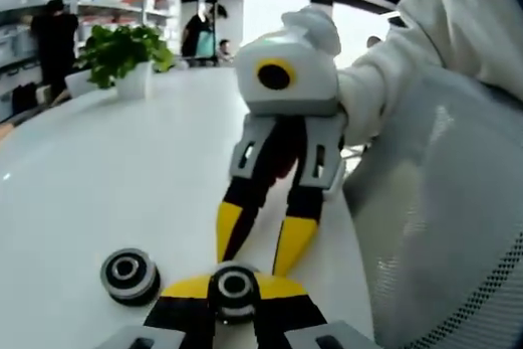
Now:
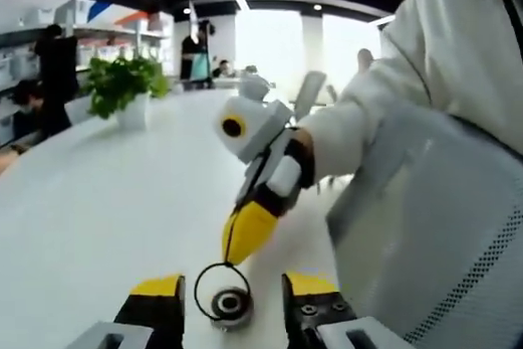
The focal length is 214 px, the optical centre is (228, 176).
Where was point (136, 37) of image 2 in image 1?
[141, 15]
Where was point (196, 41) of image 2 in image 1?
[203, 20]
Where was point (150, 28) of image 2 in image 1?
[156, 7]
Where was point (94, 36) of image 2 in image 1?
[99, 14]
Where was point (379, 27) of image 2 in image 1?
[389, 20]
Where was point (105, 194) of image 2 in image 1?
[95, 156]
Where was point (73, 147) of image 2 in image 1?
[69, 116]
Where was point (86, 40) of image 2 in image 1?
[91, 17]
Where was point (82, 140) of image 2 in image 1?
[80, 110]
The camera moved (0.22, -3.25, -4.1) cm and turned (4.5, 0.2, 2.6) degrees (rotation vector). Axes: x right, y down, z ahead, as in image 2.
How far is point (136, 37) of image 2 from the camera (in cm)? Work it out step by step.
In image 1: (141, 15)
Lens distortion: too large to triangulate
Estimated depth ≈ 268.0 cm
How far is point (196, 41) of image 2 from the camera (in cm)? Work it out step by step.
In image 1: (203, 20)
Lens distortion: too large to triangulate
Estimated depth ≈ 179.9 cm
